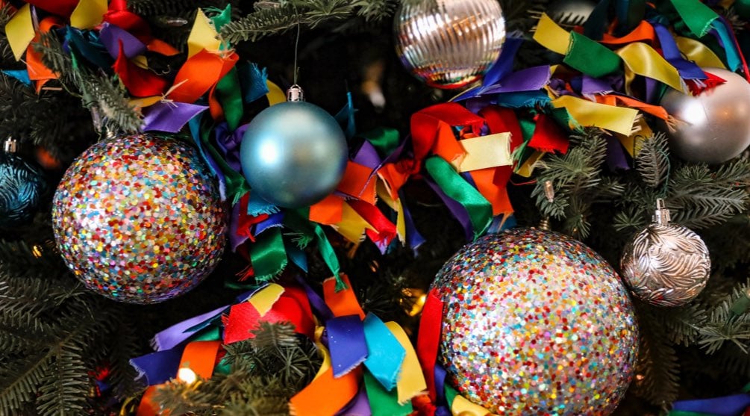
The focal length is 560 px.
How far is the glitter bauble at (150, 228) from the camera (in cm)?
57.3
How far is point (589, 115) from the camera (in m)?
0.653
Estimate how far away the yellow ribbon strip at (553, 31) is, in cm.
67.6
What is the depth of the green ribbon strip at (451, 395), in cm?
61.0
